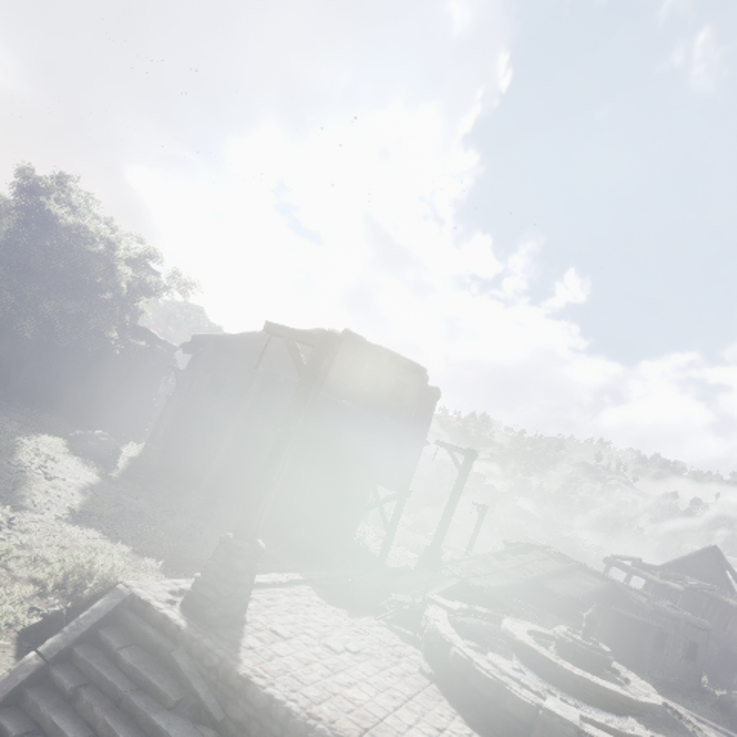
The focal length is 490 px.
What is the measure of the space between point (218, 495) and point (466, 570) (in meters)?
14.5

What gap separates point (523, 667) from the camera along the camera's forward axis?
894 cm

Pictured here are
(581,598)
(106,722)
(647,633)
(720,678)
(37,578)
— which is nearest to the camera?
(106,722)

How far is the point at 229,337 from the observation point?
80.7ft

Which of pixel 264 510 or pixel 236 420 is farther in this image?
pixel 236 420

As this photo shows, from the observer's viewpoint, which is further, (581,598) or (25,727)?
(581,598)

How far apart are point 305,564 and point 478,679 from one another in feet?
39.3

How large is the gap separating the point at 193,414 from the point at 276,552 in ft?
34.7

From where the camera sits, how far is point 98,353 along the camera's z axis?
3044 cm

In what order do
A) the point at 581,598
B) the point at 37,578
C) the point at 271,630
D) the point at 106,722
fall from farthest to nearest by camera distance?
the point at 581,598, the point at 37,578, the point at 271,630, the point at 106,722

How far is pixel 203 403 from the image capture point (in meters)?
24.2

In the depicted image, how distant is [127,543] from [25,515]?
99.7 inches

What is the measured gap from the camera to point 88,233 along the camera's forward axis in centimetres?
2242

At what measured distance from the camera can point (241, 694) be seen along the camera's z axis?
5.73m

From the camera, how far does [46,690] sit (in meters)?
5.96

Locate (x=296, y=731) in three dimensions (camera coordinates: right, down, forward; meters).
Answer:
(-0.82, 4.17, 5.31)

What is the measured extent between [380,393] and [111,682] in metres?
17.2

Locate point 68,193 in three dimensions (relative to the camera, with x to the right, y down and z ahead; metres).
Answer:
(-14.10, -8.06, 24.40)

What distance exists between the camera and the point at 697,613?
101 ft

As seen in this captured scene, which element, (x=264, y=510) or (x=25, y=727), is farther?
(x=264, y=510)

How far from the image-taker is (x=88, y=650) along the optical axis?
631 centimetres

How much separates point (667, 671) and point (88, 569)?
25.7 metres

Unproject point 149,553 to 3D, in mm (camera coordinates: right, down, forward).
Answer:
(-5986, 5148, 13261)
